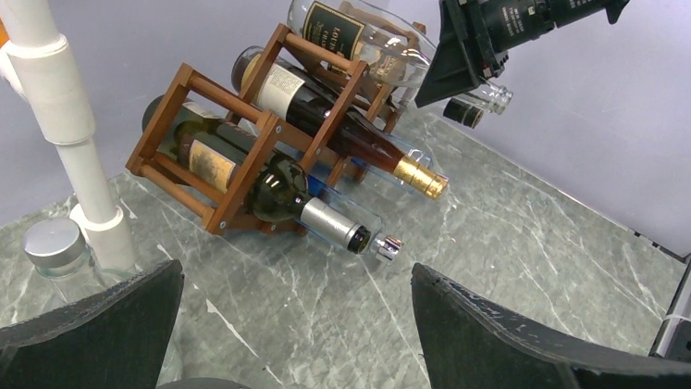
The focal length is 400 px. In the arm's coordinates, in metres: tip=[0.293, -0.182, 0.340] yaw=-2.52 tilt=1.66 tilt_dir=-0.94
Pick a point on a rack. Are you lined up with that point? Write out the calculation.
Rack: pixel (242, 172)
Where the gripper would land if lowered straight down: below the image
Gap right in the image ≈ -0.049 m
Gap up in the image ≈ 0.199 m
Image right, in the arm's axes = (cos(yaw), sin(yaw)) = (cos(-2.52), sin(-2.52)) = (-0.813, -0.582)
Image up, in the arm's axes = (-sin(yaw), cos(yaw)) = (0.582, -0.813)
Move = gap right × image right + gap up × image up = -0.049 × (-0.813, -0.582) + 0.199 × (0.582, -0.813) = (0.156, -0.133) m
Target = tip + move = (0.293, -0.182) + (0.156, -0.133) = (0.449, -0.315) m
Length of the move = √(0.156² + (-0.133)²) = 0.205 m
Lined up (within 0.02 m)? 0.205 ≥ 0.02, so no
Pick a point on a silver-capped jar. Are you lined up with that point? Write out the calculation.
Silver-capped jar: pixel (59, 250)
Where the gripper would land if lowered straight down: below the image
Gap right in the image ≈ -0.143 m
Gap up in the image ≈ 0.065 m
Image right, in the arm's axes = (cos(yaw), sin(yaw)) = (cos(-2.52), sin(-2.52)) = (-0.813, -0.582)
Image up, in the arm's axes = (-sin(yaw), cos(yaw)) = (0.582, -0.813)
Move = gap right × image right + gap up × image up = -0.143 × (-0.813, -0.582) + 0.065 × (0.582, -0.813) = (0.154, 0.030) m
Target = tip + move = (0.293, -0.182) + (0.154, 0.030) = (0.447, -0.152) m
Length of the move = √(0.154² + 0.030²) = 0.157 m
Lined up (within 0.02 m)? 0.157 ≥ 0.02, so no
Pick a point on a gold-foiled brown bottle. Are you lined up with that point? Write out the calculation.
Gold-foiled brown bottle: pixel (355, 148)
Where the gripper would land if lowered straight down: below the image
Gap right in the image ≈ 0.074 m
Gap up in the image ≈ 0.336 m
Image right, in the arm's axes = (cos(yaw), sin(yaw)) = (cos(-2.52), sin(-2.52)) = (-0.813, -0.582)
Image up, in the arm's axes = (-sin(yaw), cos(yaw)) = (0.582, -0.813)
Move = gap right × image right + gap up × image up = 0.074 × (-0.813, -0.582) + 0.336 × (0.582, -0.813) = (0.135, -0.316) m
Target = tip + move = (0.293, -0.182) + (0.135, -0.316) = (0.428, -0.498) m
Length of the move = √(0.135² + (-0.316)²) = 0.344 m
Lined up (within 0.02 m)? 0.344 ≥ 0.02, so no
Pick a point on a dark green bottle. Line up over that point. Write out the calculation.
Dark green bottle: pixel (272, 185)
Where the gripper would land if lowered straight down: below the image
Gap right in the image ≈ -0.023 m
Gap up in the image ≈ 0.219 m
Image right, in the arm's axes = (cos(yaw), sin(yaw)) = (cos(-2.52), sin(-2.52)) = (-0.813, -0.582)
Image up, in the arm's axes = (-sin(yaw), cos(yaw)) = (0.582, -0.813)
Move = gap right × image right + gap up × image up = -0.023 × (-0.813, -0.582) + 0.219 × (0.582, -0.813) = (0.146, -0.165) m
Target = tip + move = (0.293, -0.182) + (0.146, -0.165) = (0.439, -0.347) m
Length of the move = √(0.146² + (-0.165)²) = 0.220 m
Lined up before the move (within 0.02 m)? 0.220 ≥ 0.02, so no
